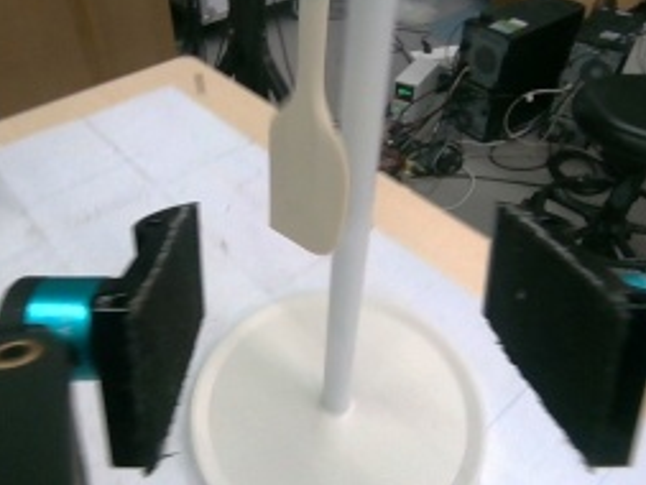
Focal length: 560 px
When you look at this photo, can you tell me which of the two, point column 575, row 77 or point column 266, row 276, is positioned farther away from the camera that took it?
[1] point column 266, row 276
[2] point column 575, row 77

[2] point column 575, row 77

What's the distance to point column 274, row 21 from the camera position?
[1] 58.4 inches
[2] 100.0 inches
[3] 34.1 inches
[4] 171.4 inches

[2] 100.0 inches

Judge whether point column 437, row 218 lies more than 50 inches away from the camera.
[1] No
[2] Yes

[1] No

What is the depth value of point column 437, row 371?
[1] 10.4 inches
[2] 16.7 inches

[2] 16.7 inches

